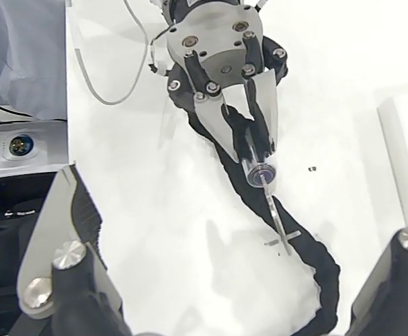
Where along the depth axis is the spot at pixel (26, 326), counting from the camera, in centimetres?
8.5

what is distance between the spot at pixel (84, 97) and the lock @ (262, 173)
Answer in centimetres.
32.4

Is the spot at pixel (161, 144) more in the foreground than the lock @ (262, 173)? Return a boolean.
false

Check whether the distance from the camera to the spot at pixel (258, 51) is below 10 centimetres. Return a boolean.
false

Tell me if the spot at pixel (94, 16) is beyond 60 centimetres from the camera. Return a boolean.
false

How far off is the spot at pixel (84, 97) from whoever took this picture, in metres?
0.442

